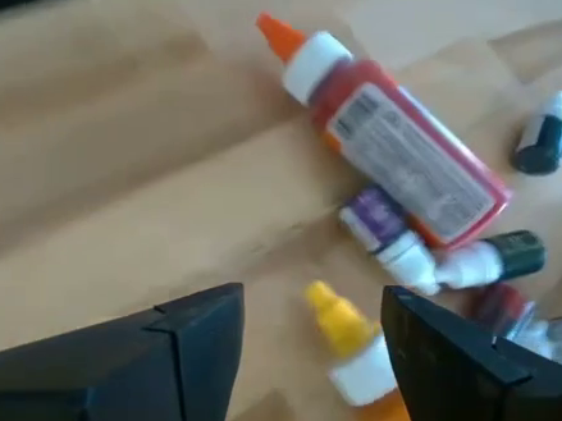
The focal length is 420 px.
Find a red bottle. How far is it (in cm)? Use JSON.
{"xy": [389, 137], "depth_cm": 15.6}
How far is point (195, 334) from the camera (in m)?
0.07
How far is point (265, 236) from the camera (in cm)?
16.1
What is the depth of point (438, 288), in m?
0.17
